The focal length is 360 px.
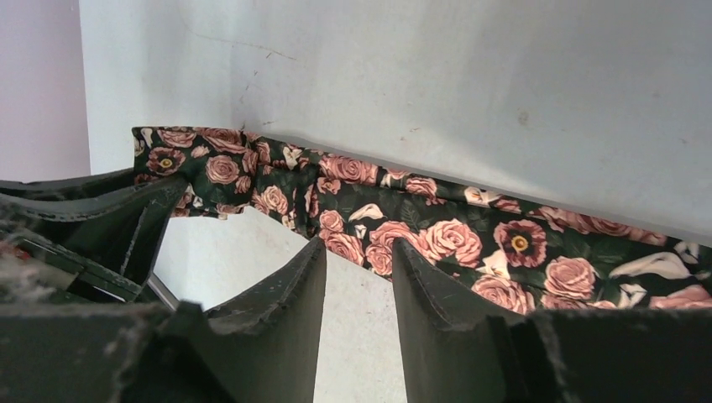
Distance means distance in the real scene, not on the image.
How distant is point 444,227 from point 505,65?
83 mm

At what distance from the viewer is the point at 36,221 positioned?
0.519ft

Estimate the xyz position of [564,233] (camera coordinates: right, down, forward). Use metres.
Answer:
(0.087, 0.014, 0.152)

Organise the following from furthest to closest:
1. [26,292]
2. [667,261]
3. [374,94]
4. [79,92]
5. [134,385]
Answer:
[79,92] → [374,94] → [26,292] → [667,261] → [134,385]

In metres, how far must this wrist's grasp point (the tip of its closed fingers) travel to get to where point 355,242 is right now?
0.078

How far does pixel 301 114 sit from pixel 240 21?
0.092 m

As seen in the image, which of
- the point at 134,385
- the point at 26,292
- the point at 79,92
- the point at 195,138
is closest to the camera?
the point at 134,385

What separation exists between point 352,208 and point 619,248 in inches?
5.31

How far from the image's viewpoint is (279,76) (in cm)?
25.3

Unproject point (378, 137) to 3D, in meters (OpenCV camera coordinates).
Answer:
(0.011, -0.038, 0.213)

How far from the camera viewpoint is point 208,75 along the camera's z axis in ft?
1.000

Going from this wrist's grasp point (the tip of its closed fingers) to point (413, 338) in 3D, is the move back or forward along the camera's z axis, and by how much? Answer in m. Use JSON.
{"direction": "back", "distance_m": 0.053}

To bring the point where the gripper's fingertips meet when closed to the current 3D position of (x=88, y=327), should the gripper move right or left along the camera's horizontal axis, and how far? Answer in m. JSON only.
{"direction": "left", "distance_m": 0.024}

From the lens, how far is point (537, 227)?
159 millimetres

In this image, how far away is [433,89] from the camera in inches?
7.33

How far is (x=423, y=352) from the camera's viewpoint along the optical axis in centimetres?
8.3

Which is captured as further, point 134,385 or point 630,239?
point 630,239

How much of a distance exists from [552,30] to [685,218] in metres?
0.090

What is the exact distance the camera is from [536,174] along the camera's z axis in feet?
0.537

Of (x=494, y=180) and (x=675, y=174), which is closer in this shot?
(x=675, y=174)

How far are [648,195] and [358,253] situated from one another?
0.488 ft

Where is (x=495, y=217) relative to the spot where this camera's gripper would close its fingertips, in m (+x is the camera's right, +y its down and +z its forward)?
(0.066, -0.011, 0.022)

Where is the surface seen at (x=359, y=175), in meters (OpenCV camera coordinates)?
(0.000, -0.016, 0.219)

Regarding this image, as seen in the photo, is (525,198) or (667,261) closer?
(667,261)

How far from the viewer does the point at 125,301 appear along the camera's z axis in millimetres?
212

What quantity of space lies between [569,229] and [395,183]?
8.9 centimetres

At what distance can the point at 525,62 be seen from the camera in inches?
6.21
